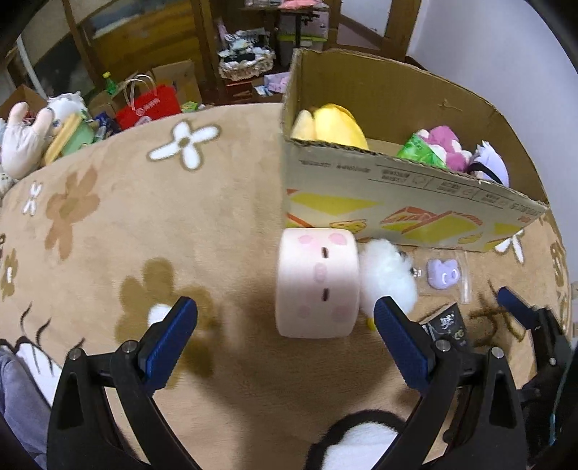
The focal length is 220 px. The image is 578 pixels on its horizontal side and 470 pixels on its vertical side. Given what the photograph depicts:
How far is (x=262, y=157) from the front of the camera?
22.6 cm

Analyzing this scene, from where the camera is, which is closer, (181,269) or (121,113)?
(181,269)

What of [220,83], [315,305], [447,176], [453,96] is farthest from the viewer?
[220,83]

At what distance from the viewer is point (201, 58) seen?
792mm

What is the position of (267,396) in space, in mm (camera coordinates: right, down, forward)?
(-14, 124, 140)

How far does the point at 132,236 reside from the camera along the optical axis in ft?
0.63

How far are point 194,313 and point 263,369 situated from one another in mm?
84

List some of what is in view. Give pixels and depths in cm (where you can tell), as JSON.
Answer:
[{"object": "pink cylinder plush", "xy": [318, 286], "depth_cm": 12.7}, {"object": "white-and-purple plush", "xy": [492, 166]}, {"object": "yellow plush", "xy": [335, 125], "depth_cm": 13.7}, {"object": "green packet", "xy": [421, 154], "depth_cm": 14.6}, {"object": "brown flowered blanket", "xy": [152, 225], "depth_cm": 19.7}, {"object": "open cardboard box", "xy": [394, 214], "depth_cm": 14.0}]

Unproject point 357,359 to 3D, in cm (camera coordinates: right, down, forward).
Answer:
(5.7, 9.7, 15.1)

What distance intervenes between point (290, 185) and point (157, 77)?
115.0cm

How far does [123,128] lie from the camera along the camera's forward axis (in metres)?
0.55

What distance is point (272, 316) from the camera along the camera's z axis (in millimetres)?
166

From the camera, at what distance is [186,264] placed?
7.14 inches

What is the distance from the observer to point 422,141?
14.5cm

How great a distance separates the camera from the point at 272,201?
20.5cm

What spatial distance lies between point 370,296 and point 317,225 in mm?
66

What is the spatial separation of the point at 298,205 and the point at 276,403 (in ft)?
0.49

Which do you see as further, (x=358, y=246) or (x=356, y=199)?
(x=358, y=246)
